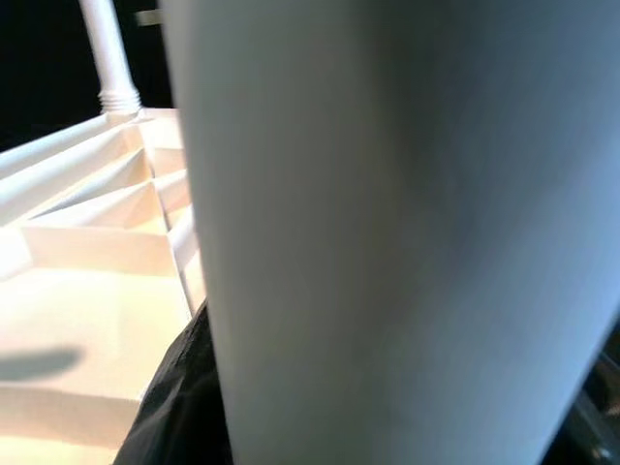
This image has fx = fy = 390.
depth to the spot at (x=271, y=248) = 2.0 inches
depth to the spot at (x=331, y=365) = 2.3 inches
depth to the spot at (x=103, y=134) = 16.8 inches
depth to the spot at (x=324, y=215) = 2.0 inches
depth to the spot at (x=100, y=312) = 7.6 inches
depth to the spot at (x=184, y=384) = 2.5 inches
